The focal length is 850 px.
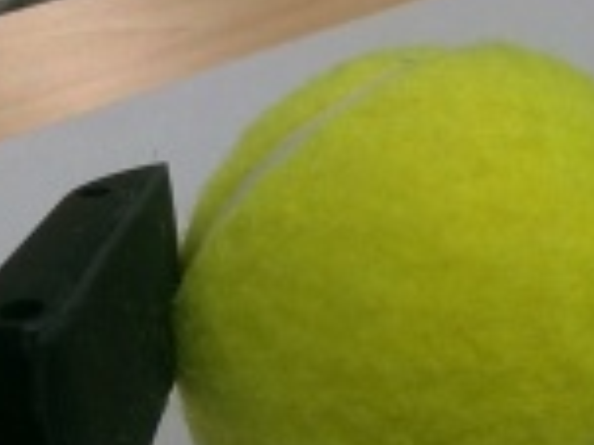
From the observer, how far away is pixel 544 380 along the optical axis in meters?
0.084

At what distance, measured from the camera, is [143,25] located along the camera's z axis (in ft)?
1.305

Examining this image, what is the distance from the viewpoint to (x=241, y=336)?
96 millimetres

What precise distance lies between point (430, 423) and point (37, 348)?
39 mm

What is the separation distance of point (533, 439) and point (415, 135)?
34 millimetres

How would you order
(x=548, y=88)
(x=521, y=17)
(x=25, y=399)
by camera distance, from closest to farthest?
(x=25, y=399)
(x=548, y=88)
(x=521, y=17)

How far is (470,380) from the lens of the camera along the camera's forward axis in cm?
8.5

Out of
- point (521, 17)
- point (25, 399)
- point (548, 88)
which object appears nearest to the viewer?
point (25, 399)

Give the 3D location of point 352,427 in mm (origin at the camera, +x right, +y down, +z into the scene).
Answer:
(6, 22, 89)

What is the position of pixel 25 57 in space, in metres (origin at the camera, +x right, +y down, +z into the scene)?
(-0.114, -0.069, 0.384)

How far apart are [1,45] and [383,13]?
164mm

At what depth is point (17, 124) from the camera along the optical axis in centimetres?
35.6

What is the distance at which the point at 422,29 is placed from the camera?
35.6 cm

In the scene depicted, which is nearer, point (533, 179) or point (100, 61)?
point (533, 179)

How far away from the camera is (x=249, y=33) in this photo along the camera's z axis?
0.394 metres

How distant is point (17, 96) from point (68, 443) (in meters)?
0.311

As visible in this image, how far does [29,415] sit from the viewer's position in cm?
7.7

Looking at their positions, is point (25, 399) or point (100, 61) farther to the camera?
point (100, 61)

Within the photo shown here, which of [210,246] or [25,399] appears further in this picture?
[210,246]

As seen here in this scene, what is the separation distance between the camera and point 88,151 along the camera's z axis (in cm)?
31.8

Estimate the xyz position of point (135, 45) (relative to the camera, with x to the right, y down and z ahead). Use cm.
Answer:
(-6.9, -7.6, 38.9)

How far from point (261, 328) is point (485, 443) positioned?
2.7cm
